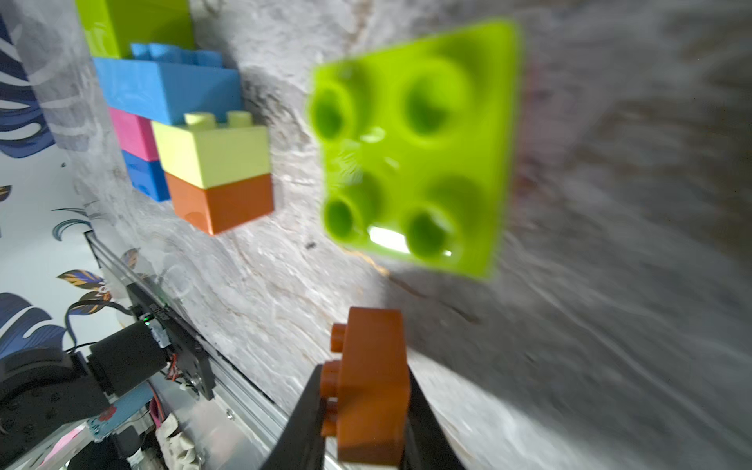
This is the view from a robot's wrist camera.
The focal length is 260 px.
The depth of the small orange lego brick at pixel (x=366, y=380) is 6.7 centimeters.
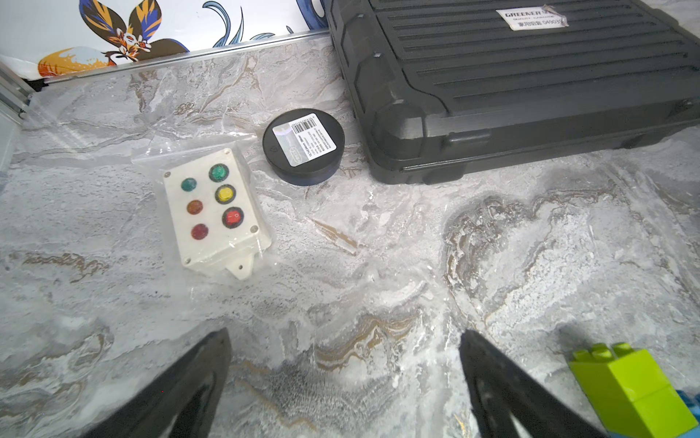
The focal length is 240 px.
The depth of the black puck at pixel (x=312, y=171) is 23.1 centimeters.
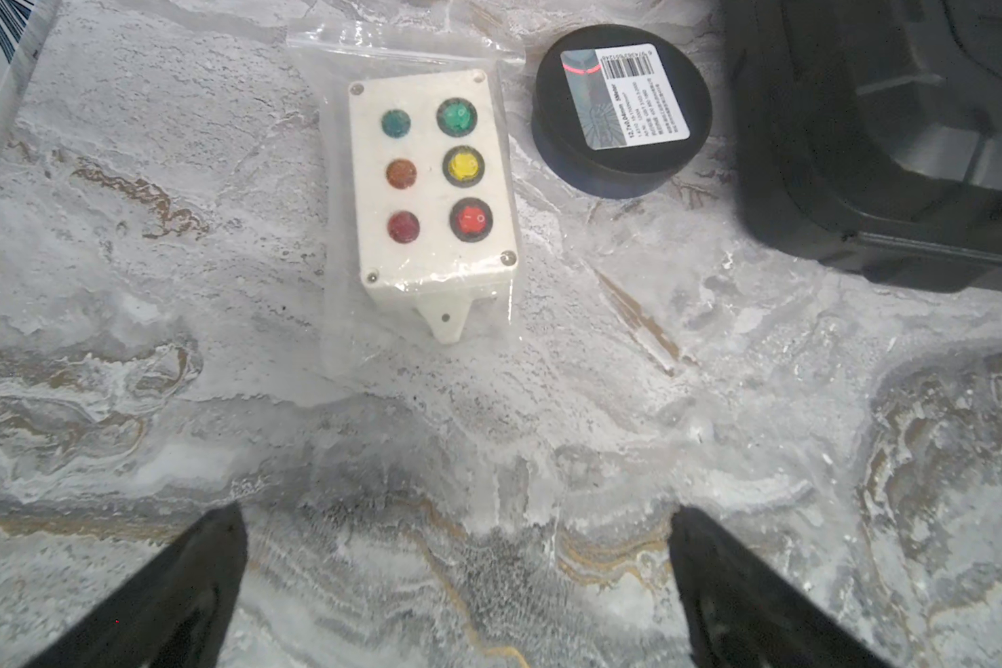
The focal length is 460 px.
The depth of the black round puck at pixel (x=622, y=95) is 21.3 centimeters.
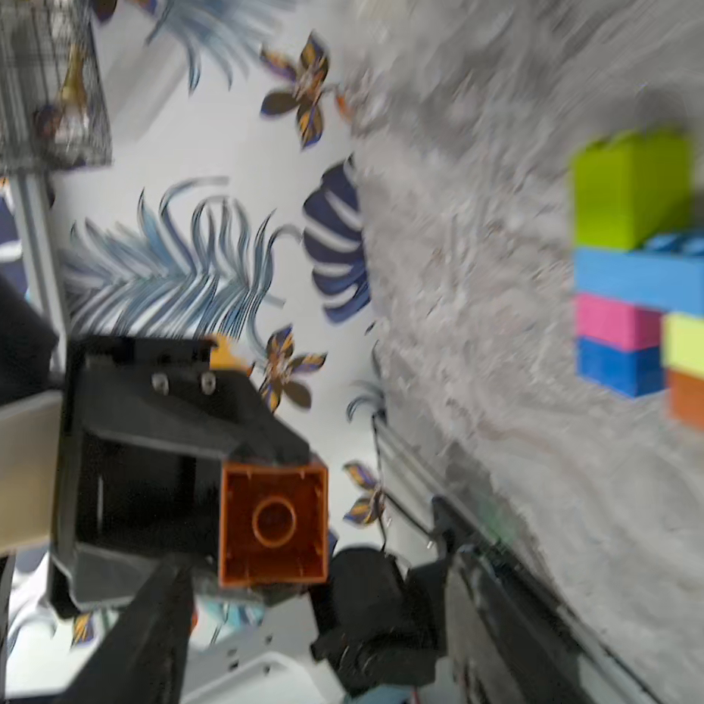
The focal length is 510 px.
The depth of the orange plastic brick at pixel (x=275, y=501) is 14.6 centimeters.
